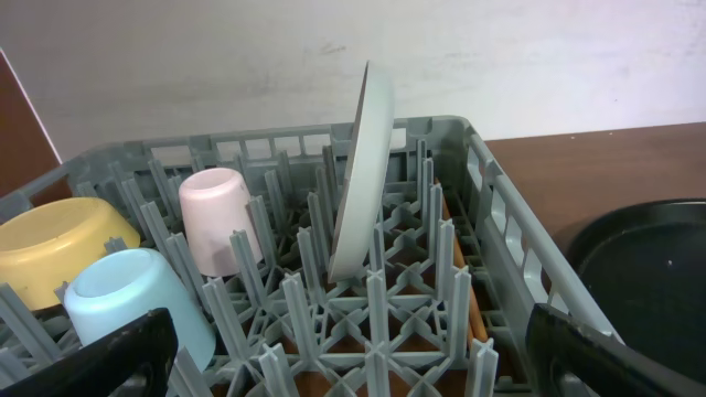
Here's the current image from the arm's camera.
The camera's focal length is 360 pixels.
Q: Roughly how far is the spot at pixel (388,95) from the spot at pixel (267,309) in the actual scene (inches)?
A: That's roughly 8.0 in.
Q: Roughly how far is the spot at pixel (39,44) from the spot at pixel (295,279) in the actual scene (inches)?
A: That's roughly 23.7 in.
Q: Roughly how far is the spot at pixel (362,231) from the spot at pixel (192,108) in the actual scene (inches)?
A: That's roughly 18.8 in.
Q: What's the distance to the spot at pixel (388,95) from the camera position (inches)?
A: Approximately 8.9 in.
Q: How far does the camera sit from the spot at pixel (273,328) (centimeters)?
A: 28.7 cm or so.
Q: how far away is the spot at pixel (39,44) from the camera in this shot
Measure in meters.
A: It's 0.532 m away.
